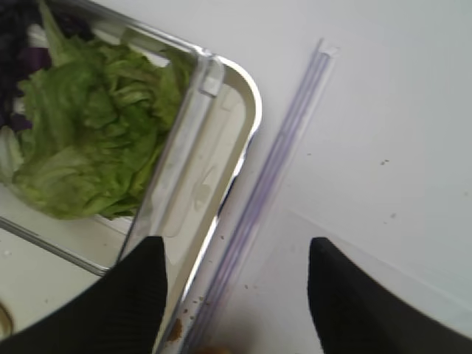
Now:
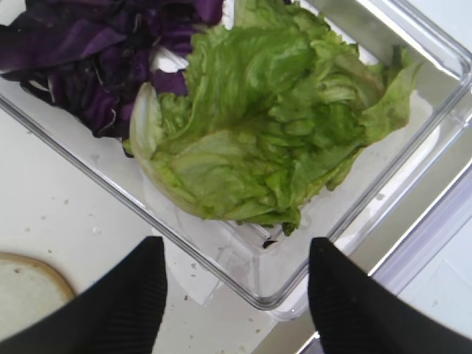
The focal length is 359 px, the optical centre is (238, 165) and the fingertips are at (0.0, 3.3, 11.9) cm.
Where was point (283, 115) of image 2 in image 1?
[96, 123]
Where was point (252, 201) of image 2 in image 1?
[100, 197]
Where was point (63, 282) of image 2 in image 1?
out of view
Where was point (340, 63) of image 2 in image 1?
[123, 75]
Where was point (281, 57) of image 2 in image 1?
[77, 81]
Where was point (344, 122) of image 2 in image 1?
[142, 116]
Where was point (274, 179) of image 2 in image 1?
[111, 175]
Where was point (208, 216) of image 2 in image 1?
[66, 216]
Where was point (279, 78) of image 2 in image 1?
[81, 97]
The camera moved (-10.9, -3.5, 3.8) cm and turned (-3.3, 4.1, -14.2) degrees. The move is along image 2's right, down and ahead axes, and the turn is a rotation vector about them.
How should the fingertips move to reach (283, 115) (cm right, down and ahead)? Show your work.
Same point in image 1: (96, 123)
Lens distortion: small
Without the rotation = (96, 123) rotated by (3.3, -4.1, 14.2) degrees = (82, 62)
Parallax in x = 82 - 283 = -201 px
Pixels from centre = 82 - 238 = -156 px
Depth = (focal length · move right - pixels from centre · move ahead) / parallax = (359 · (-10.9) - (-156) · 3.8) / (-201) = (-3913.1 - (-592.8)) / (-201) = -3320.3 / (-201) = 16.5 cm
Right of the camera = (x - centre x) · depth / focal length = (283 - 238) · 16.5 / 359 = 2.1 cm
Down from the camera = (y - centre y) · depth / focal length = (115 - 165) · 16.5 / 359 = -2.3 cm
Offset = (right, down, depth) - fingertips = (2.1, -2.3, 16.5) - (0.0, 3.3, 11.9) = (2.1, -5.6, 4.6) cm
Between the fingers? no
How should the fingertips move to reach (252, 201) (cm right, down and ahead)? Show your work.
Same point in image 1: (100, 197)
Lens distortion: small
Without the rotation = (100, 197) rotated by (3.3, -4.1, 14.2) degrees = (69, 138)
Parallax in x = 69 - 252 = -183 px
Pixels from centre = 69 - 238 = -169 px
Depth = (focal length · move right - pixels from centre · move ahead) / parallax = (359 · (-10.9) - (-169) · 3.8) / (-183) = (-3913.1 - (-642.2)) / (-183) = -3270.9 / (-183) = 17.9 cm
Right of the camera = (x - centre x) · depth / focal length = (252 - 238) · 17.9 / 359 = 0.7 cm
Down from the camera = (y - centre y) · depth / focal length = (201 - 165) · 17.9 / 359 = 1.8 cm
Offset = (right, down, depth) - fingertips = (0.7, 1.8, 17.9) - (0.0, 3.3, 11.9) = (0.7, -1.5, 6.0) cm
Between the fingers? no
